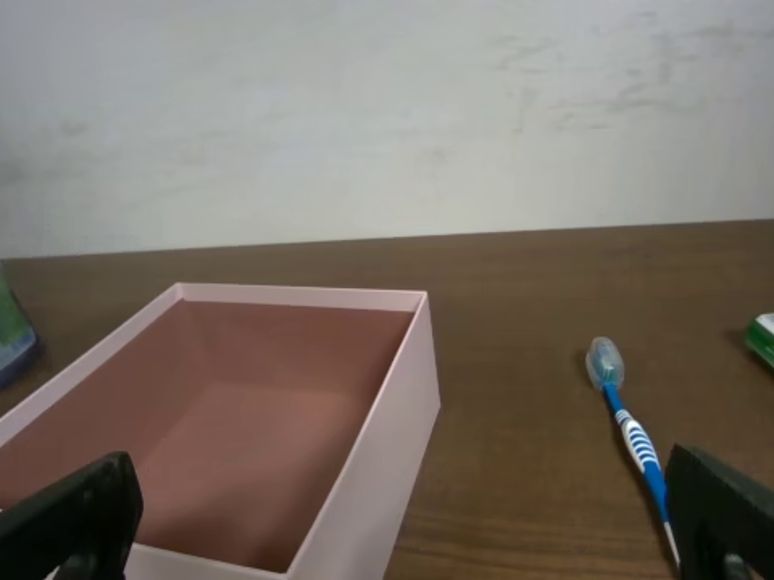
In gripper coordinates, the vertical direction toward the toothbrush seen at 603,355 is down.
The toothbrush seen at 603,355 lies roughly 30.2 cm from the fingertips.
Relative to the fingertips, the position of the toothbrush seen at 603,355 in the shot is higher.
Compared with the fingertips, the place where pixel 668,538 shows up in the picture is lower.
